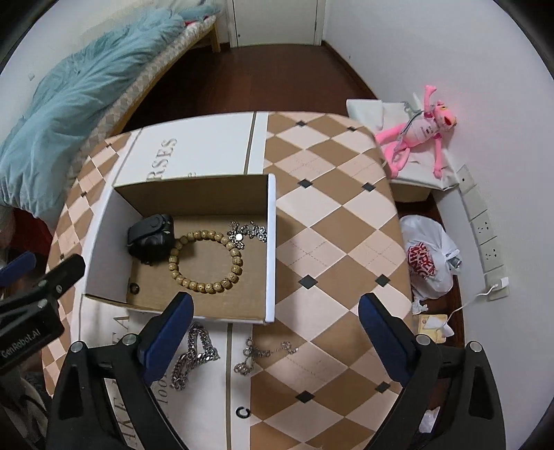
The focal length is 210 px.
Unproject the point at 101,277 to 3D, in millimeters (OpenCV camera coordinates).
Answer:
(-177, 43, 162)

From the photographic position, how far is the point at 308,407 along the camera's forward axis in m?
0.161

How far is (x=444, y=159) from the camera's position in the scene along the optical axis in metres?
0.545

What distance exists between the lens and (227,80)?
1.179m

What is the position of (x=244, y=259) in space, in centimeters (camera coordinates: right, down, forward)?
(-3.2, 2.5, 22.1)

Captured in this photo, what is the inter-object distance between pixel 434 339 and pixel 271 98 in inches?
53.78

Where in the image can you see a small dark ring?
(133, 287)

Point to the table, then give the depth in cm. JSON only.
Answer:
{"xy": [332, 222], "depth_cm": 23.9}

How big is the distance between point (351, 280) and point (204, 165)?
9.39 inches

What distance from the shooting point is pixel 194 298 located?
8.08 inches

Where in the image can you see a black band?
(152,237)

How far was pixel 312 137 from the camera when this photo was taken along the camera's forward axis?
0.294 meters

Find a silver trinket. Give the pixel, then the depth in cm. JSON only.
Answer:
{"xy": [248, 232], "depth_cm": 23.2}

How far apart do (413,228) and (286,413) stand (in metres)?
0.658

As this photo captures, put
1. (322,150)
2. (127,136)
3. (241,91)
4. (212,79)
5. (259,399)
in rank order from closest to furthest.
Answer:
(259,399) → (322,150) → (127,136) → (241,91) → (212,79)

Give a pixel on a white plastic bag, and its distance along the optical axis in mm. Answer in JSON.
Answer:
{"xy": [429, 260], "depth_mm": 479}

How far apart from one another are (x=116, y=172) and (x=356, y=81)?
5.054 feet

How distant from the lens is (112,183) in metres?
0.273

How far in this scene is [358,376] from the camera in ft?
0.563

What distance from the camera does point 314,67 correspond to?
1261 mm

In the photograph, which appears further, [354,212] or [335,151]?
[335,151]

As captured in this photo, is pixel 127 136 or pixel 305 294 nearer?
pixel 305 294

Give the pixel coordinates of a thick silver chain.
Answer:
[194, 353]
